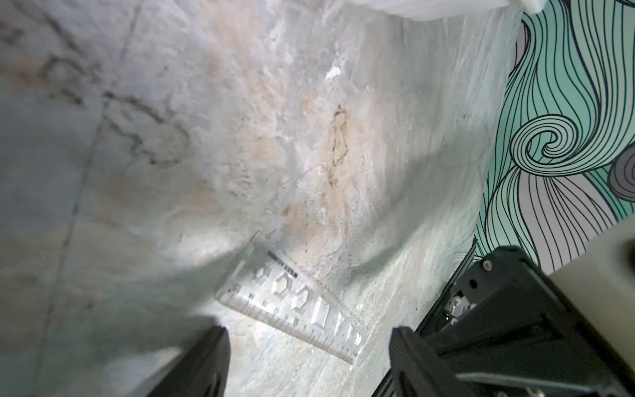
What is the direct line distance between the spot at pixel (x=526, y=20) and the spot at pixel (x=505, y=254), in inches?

22.2 inches or so.

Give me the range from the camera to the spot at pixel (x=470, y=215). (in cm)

About 47.8 centimeters from the camera.

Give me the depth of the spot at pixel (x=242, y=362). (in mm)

Looks like 107 millimeters.

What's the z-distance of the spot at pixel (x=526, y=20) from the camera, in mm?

488 millimeters from the camera.

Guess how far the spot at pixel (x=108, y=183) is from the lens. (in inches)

Estimated at 2.4 inches.

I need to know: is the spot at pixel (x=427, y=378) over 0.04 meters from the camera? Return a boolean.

True

